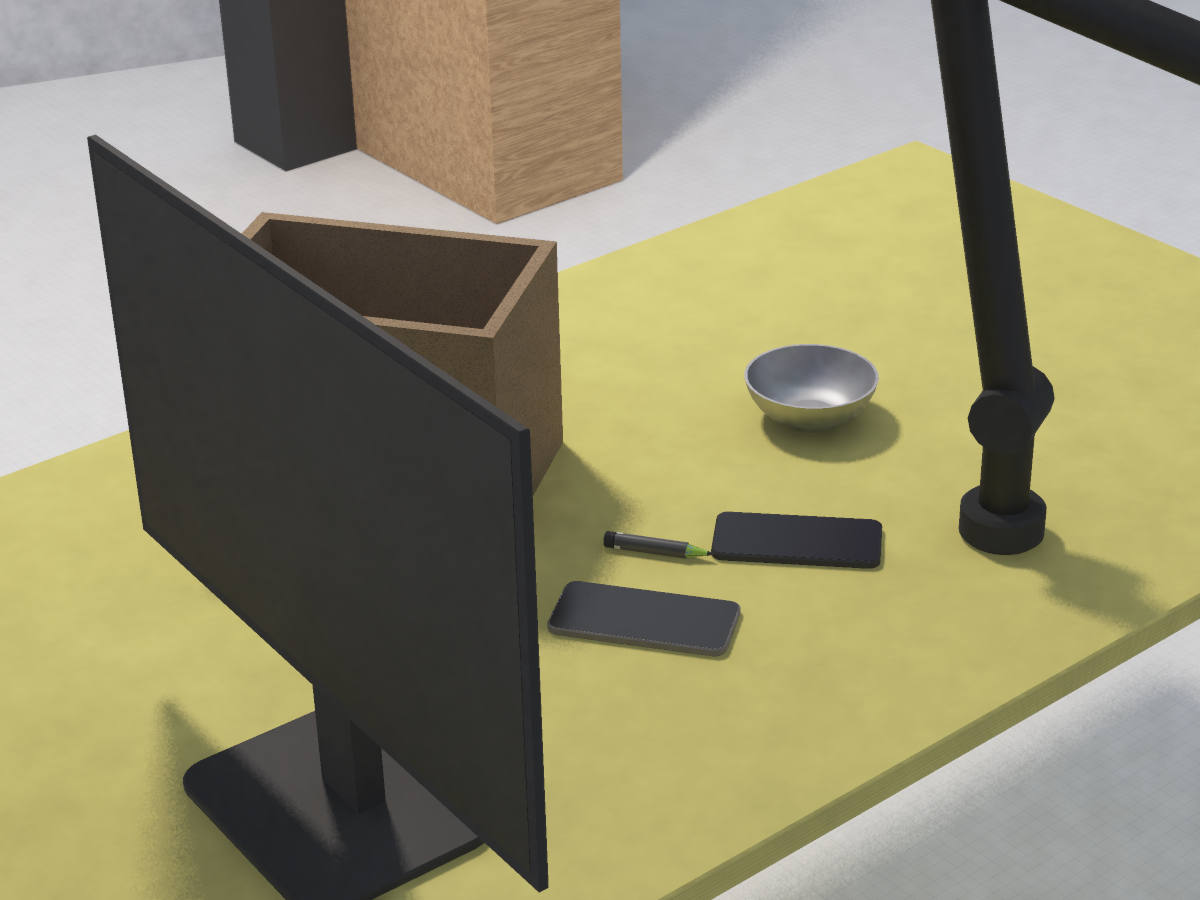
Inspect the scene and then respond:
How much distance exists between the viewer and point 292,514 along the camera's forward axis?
168.0cm

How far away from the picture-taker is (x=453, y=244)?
2198mm

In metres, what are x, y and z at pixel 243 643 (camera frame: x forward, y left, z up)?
(2.007, 0.310, -0.168)

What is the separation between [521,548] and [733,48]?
13.256 feet

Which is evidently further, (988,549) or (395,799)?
(988,549)

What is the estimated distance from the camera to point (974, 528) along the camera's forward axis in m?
2.099

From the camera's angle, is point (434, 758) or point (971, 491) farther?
point (971, 491)

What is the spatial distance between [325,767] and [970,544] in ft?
2.133

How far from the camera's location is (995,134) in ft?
6.352

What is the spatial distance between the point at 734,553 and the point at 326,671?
1.650 feet

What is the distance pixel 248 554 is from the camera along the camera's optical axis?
1.775 meters

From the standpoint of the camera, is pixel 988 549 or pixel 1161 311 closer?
pixel 988 549

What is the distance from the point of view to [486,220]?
453.4 centimetres

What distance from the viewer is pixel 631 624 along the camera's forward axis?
78.95 inches

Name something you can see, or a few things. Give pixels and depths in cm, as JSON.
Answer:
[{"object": "bowl", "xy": [811, 385], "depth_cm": 236.0}, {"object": "phone", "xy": [797, 540], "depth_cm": 211.5}]

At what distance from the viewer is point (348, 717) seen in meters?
1.719

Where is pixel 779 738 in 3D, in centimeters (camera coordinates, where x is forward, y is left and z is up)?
(187.7, -14.6, -23.5)

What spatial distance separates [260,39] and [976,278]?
2918mm
